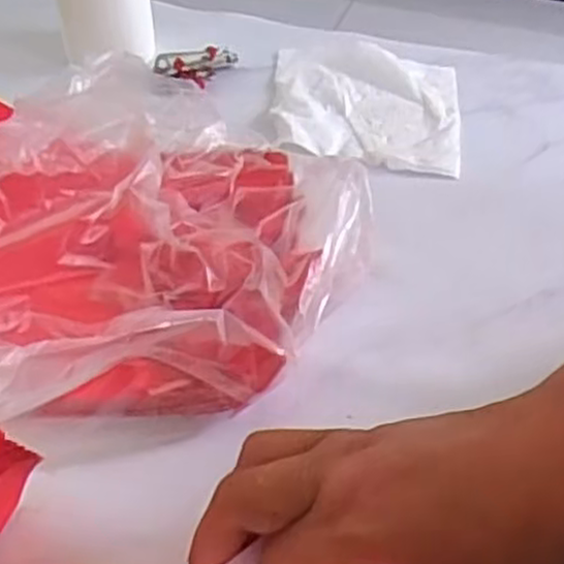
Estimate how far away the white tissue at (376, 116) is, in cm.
52.9
